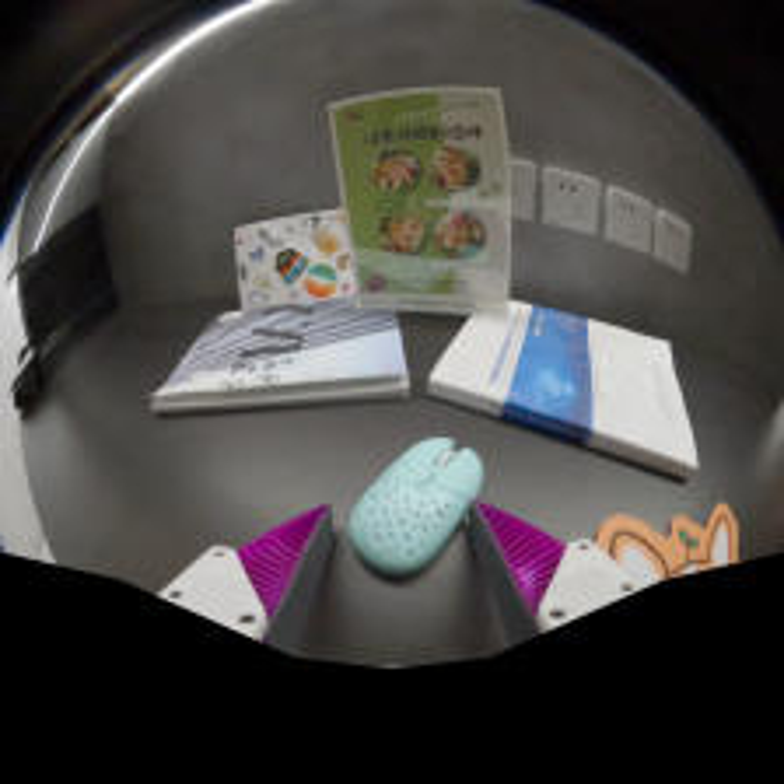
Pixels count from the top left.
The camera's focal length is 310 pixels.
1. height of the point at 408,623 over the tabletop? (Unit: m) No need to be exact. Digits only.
0.00
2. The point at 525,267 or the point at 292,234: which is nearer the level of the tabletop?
point at 525,267
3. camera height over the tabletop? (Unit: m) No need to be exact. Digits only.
0.20
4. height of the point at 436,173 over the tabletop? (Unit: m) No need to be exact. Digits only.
0.20
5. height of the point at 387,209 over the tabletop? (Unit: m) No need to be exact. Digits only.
0.15
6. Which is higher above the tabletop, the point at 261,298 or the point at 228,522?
point at 261,298
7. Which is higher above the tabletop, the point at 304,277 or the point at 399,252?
point at 399,252
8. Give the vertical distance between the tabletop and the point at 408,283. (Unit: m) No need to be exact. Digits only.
0.05
